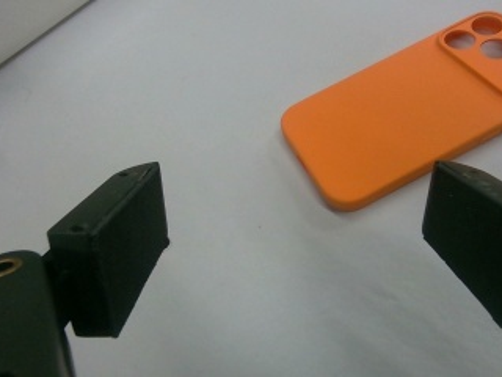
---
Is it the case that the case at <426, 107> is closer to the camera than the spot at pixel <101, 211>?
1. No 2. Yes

1

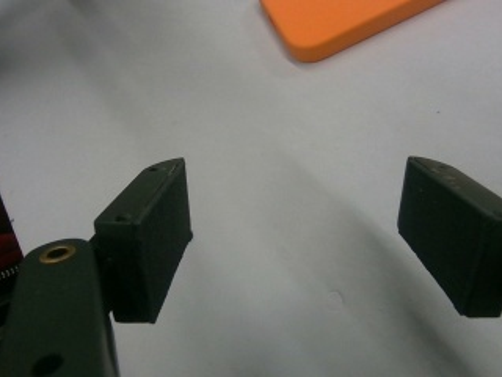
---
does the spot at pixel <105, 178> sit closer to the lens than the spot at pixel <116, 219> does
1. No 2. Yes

1

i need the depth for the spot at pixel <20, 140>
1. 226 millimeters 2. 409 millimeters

1

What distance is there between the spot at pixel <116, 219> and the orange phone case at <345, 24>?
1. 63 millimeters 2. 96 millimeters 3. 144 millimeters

3

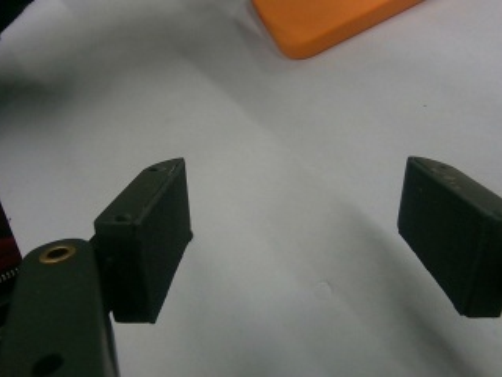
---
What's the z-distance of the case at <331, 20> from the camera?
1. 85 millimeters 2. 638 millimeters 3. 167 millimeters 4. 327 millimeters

3

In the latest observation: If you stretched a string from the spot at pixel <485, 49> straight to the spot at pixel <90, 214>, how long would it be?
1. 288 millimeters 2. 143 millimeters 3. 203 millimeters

3

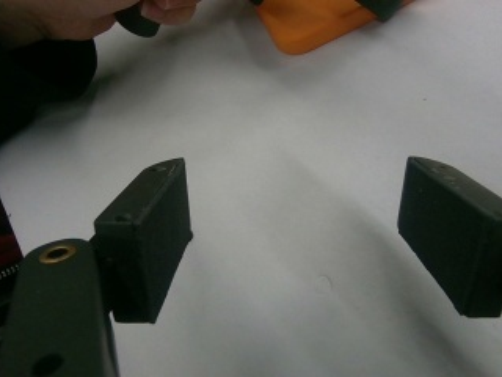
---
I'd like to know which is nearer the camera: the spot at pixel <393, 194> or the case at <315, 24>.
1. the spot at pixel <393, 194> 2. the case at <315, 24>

1

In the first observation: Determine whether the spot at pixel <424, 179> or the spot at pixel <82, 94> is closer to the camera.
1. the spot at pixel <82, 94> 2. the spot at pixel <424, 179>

2

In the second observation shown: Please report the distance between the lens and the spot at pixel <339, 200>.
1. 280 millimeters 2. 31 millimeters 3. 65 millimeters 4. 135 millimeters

4

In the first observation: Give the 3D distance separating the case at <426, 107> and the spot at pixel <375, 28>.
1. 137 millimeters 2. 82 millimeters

2

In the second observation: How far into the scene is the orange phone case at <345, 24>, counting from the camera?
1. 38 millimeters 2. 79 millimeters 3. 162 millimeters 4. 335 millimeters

3

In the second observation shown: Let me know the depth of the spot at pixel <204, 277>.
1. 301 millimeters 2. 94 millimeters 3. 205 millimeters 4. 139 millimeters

4

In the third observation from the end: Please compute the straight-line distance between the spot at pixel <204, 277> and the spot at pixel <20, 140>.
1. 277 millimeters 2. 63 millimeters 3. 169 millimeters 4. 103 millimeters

3

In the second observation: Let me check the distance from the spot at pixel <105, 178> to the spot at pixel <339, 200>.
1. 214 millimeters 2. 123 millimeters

2

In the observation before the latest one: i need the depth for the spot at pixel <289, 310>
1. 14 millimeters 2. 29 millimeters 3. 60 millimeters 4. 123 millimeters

4

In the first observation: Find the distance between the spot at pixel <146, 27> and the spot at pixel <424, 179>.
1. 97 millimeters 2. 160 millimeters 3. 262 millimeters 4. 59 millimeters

3

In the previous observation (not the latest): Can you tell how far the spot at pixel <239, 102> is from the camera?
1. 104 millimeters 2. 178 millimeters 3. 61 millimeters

2

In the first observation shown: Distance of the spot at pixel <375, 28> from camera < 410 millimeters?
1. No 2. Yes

2

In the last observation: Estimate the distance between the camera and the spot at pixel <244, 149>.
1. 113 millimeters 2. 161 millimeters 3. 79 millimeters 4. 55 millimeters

2

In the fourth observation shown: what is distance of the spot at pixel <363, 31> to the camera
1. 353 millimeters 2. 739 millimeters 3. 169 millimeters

3

